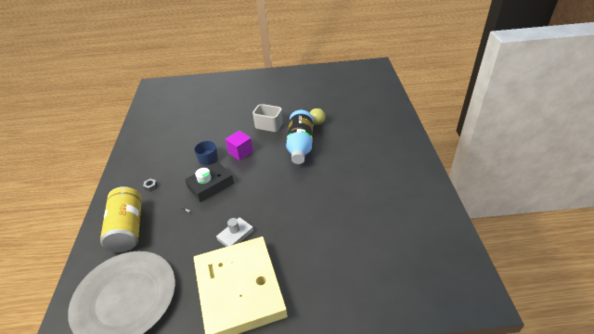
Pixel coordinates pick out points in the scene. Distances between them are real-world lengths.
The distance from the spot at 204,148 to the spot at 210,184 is 5.6 inches.
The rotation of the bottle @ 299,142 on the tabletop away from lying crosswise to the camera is 86 deg.
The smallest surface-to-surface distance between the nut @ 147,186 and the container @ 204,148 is 4.2 inches.
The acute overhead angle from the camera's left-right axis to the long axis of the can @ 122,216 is 77 deg.
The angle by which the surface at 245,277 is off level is 0 deg.
